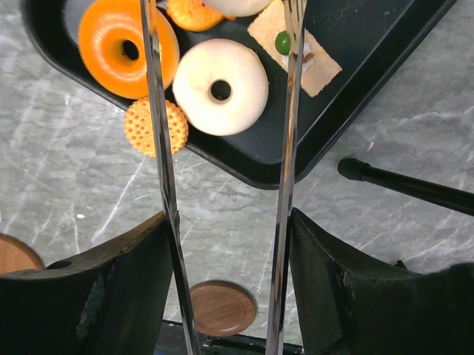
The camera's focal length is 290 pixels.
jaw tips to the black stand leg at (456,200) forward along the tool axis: 19 mm
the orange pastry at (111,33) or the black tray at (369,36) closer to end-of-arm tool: the orange pastry
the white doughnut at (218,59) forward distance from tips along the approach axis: 110 mm
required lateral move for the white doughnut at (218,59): left
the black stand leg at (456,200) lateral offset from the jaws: right by 133 mm
